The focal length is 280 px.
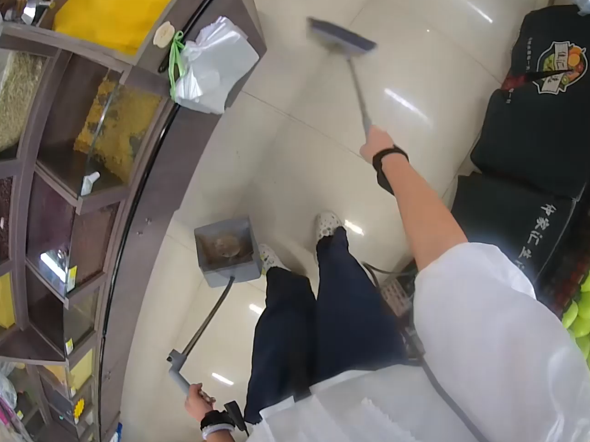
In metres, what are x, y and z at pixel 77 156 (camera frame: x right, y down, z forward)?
(-0.750, -0.235, 0.737)

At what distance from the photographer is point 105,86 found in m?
0.691

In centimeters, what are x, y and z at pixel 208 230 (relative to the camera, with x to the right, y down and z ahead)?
(-37.5, 3.9, 118.6)

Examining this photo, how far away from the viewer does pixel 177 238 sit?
1262mm

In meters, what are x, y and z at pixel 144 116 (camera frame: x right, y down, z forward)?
(-0.432, -0.307, 0.685)

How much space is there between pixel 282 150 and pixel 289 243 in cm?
43.5

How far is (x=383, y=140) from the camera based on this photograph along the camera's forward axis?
516 mm

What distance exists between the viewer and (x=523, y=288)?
0.724ft

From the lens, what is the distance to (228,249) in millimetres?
1223

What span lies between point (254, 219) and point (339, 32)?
3.247ft

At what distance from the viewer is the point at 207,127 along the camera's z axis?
1138 mm

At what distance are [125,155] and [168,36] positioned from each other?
437mm

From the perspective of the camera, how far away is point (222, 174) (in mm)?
1238

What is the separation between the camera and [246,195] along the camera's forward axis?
50.32 inches

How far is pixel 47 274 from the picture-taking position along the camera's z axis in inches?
23.32

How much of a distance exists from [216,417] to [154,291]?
3.418ft

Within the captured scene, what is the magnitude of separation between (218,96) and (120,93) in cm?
34.7
